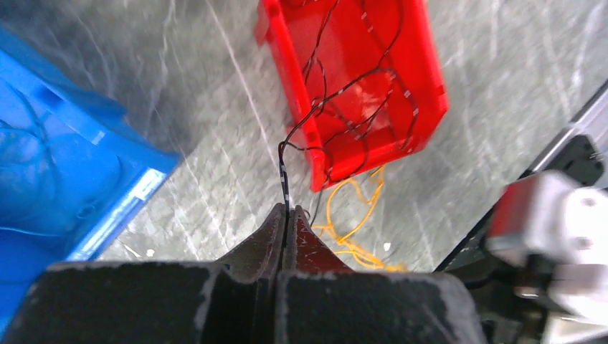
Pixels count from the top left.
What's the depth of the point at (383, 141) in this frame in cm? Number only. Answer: 28.8
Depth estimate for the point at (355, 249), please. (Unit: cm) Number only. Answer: 33.9
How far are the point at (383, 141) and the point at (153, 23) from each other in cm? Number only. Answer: 22.5
